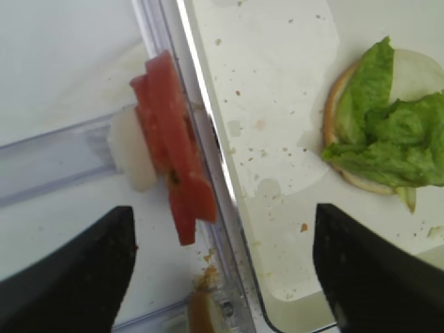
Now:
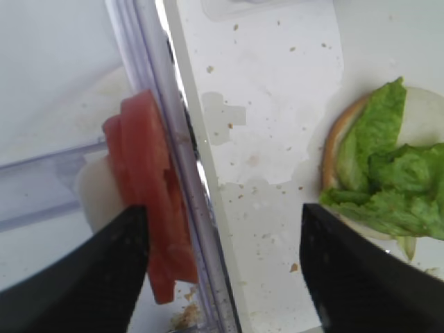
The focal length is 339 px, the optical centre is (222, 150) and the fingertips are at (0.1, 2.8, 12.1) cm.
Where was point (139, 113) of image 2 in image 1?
[161, 67]
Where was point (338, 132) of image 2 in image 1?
[336, 93]
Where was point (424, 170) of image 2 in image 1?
[417, 124]
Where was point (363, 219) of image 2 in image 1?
[363, 169]
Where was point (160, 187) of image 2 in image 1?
[181, 125]
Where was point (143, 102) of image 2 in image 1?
[165, 60]
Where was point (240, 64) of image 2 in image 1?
[244, 36]
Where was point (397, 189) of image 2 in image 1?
[394, 142]
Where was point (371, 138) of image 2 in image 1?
[366, 96]
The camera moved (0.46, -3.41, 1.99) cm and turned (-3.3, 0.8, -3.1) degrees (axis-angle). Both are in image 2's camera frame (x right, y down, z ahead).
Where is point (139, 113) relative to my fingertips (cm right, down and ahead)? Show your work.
Same point in image 1: (161, 67)
Lens distortion: small
Corrected for the turn = (161, 67) rotated by (3.3, -0.8, 3.1) degrees = (160, 42)
Parallax in y = 42 − 113 = -71 px
Pixels from centre = 42 − 150 = -108 px
Depth = (focal length × move down − pixels from centre × move ahead) / parallax = (339 × (-3.41) − (-108) × 1.99) / (-71) = (-1155.99 − (-214.92)) / (-71) = -941.07 / (-71) = 13.3 cm
Right of the camera = (x − centre x) × depth / focal length = (139 − 222) × 13.3 / 339 = -3.3 cm
Down from the camera = (y − centre y) × depth / focal length = (113 − 150) × 13.3 / 339 = -1.5 cm
Offset = (right, down, depth) − fingertips = (-3.3, -1.5, 13.3) − (0.1, 2.8, 12.1) = (-3.4, -4.3, 1.2) cm
Would closing now pinch that exact spot? no
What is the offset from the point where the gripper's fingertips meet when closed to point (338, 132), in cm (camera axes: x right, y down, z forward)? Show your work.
Same point in image 1: (336, 93)
Lens distortion: small
Corrected for the turn = (336, 93) rotated by (3.3, -0.8, 3.1) degrees = (335, 79)
Parallax in y = 79 − 132 = -53 px
Pixels from centre = 79 − 150 = -71 px
Depth = (focal length × move down − pixels from centre × move ahead) / parallax = (339 × (-3.41) − (-71) × 1.99) / (-53) = (-1155.99 − (-141.29)) / (-53) = -1014.7 / (-53) = 19.1 cm
Right of the camera = (x − centre x) × depth / focal length = (338 − 222) × 19.1 / 339 = 6.5 cm
Down from the camera = (y − centre y) × depth / focal length = (132 − 150) × 19.1 / 339 = -1.0 cm
Offset = (right, down, depth) − fingertips = (6.5, -1.0, 19.1) − (0.1, 2.8, 12.1) = (6.4, -3.8, 7.0) cm
Would closing now pinch that exact spot? no
